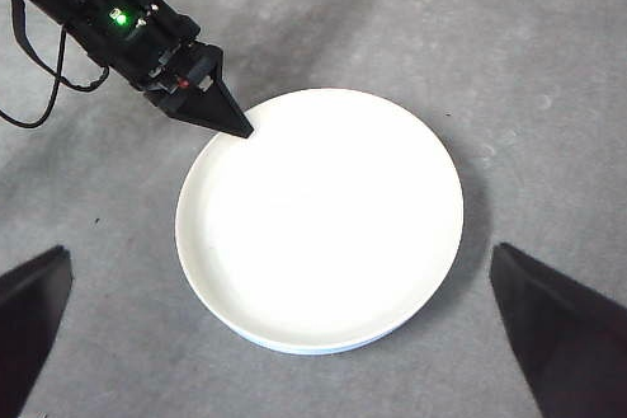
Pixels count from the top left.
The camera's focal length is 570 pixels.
Left or right: where is the white plate located at x=319, y=222 relative to the jaws?
(A) left
(B) right

B

camera to the white plate located at x=319, y=222 distance pls
(A) 0.435 m
(B) 0.277 m

A

